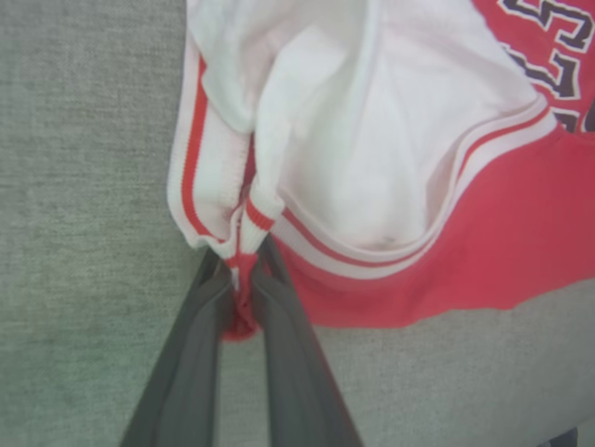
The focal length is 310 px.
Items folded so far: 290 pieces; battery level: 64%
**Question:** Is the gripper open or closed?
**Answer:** The gripper is closed, with fabric pinched between its fingers.

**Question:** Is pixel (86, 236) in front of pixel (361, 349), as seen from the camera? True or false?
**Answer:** True

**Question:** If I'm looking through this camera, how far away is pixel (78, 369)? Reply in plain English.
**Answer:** Roughly 0.088m.

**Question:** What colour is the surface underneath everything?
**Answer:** Greyish green

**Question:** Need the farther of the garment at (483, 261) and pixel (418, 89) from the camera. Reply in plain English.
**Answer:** The garment at (483, 261), I'd say.

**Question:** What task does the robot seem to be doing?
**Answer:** It seems to be handling a piece of clothing, gripping it by its edge.

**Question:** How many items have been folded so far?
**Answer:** 290 pieces have been folded so far.

